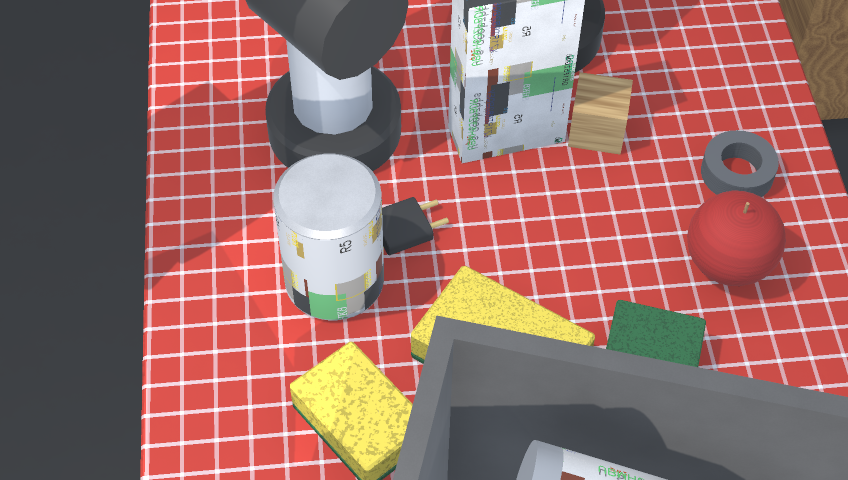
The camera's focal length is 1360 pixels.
Relative to the camera, the plug at pixel <407, 225> sits at a depth of 1029 millimeters.
From the camera's viewpoint, the closer of the surface at <278, 212> and the surface at <644, 111> is the surface at <278, 212>.
Seen from the camera, the surface at <539, 112> lies further off than the can at pixel <330, 235> by about 147 millimeters.
The camera is separated from the surface at <367, 446> by 903 millimeters.
The actual distance between the sponge at pixel <354, 411> and the surface at <355, 181> is close to 157 millimeters.
Relative to the camera, the sponge at pixel <354, 411> sits at a depth of 918 millimeters.
The camera is separated from the surface at <536, 101> by 1044 millimeters.
The distance separating the plug at pixel <407, 225> and the can at pixel <330, 235> is roughly 130 millimeters.
